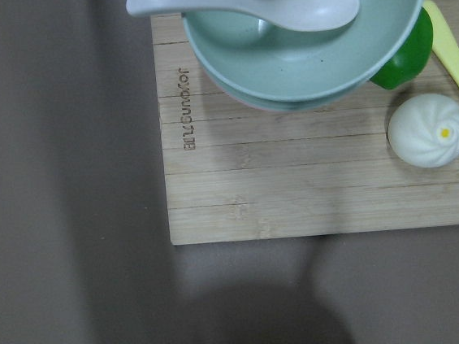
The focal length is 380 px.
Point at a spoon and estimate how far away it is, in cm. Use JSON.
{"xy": [299, 27], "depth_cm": 24.4}
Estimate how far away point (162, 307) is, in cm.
35.5
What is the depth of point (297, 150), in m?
0.324
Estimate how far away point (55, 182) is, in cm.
34.8
